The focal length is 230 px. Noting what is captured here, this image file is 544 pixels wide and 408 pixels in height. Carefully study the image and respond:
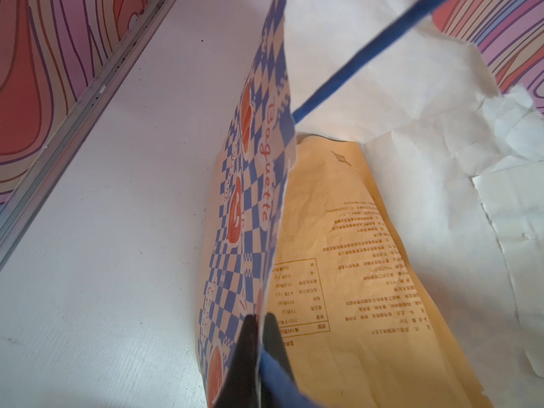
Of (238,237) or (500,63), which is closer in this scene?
(238,237)

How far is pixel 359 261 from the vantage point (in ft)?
0.616

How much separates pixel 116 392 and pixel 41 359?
3.54 inches

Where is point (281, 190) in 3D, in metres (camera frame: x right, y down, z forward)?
(0.003, -0.005, 0.082)

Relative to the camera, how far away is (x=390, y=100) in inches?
8.03

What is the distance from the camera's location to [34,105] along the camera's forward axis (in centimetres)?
27.2

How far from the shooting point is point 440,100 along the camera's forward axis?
7.77 inches

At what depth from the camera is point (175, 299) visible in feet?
0.967

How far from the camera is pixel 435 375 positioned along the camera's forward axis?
158 millimetres

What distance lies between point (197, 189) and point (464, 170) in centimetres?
30.4

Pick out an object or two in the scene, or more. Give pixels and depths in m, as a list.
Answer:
- yellow packet [349,264]: 0.187 m

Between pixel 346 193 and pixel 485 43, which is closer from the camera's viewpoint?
pixel 346 193

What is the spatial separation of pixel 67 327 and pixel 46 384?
0.054 m

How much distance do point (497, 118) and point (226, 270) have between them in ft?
0.757

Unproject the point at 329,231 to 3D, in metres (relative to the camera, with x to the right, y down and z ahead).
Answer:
(0.048, 0.021, 0.196)

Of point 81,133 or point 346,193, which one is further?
point 81,133

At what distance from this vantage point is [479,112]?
0.664ft

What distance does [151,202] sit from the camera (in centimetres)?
30.6
